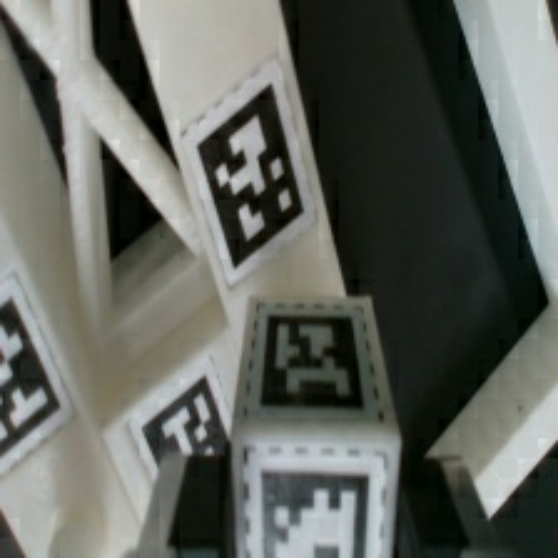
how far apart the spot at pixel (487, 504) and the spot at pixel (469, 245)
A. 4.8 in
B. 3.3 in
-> B.
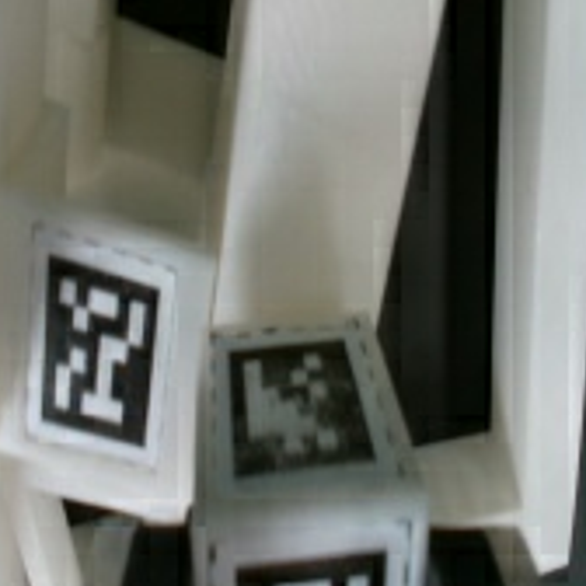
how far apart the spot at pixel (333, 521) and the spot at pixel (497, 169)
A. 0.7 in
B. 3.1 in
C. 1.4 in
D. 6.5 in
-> D.
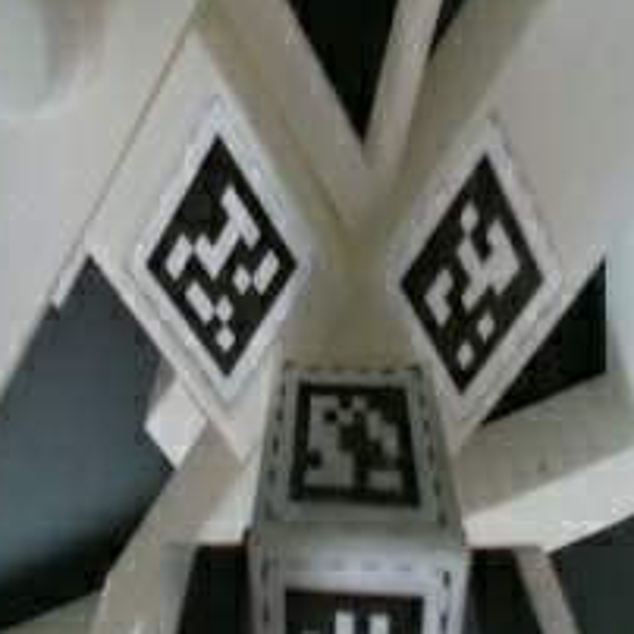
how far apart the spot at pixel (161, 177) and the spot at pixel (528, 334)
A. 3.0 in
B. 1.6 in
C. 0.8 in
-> A.
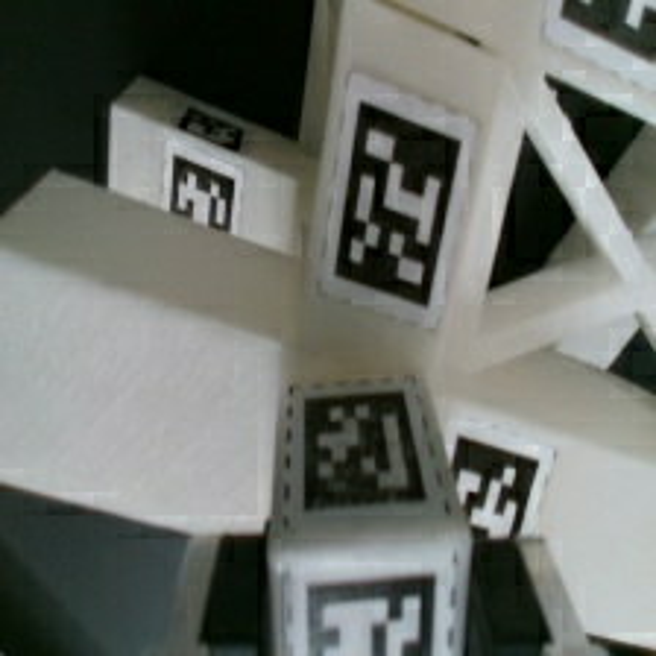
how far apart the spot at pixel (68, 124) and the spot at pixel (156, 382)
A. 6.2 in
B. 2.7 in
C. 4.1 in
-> C.
